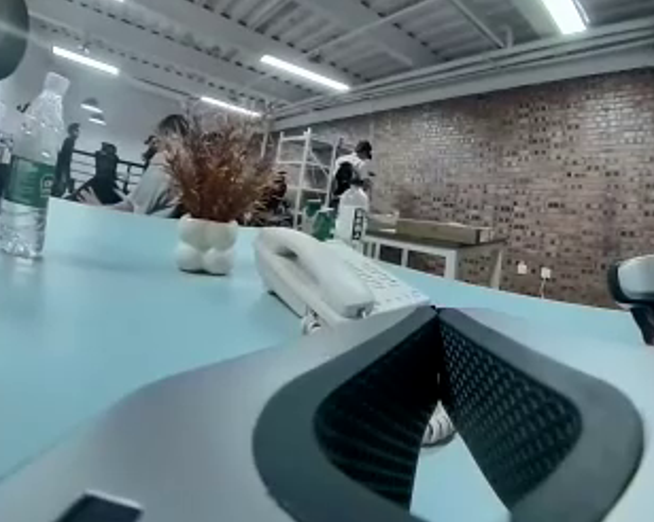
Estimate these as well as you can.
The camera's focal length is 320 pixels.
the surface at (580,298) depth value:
279 cm.
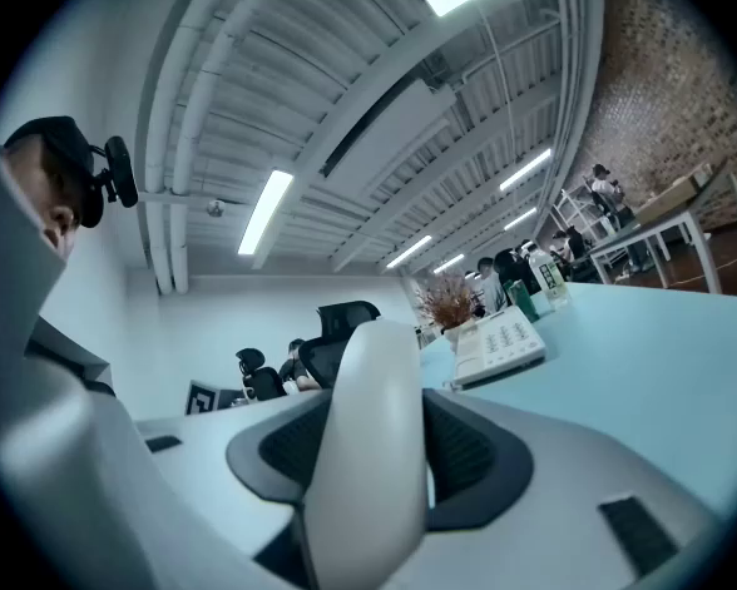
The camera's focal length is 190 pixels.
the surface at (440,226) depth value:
402 cm.
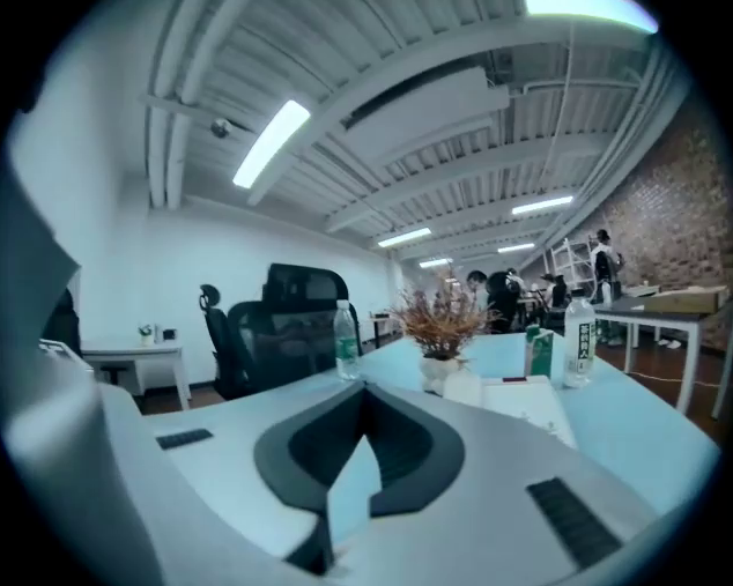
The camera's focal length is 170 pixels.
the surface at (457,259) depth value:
488 cm.
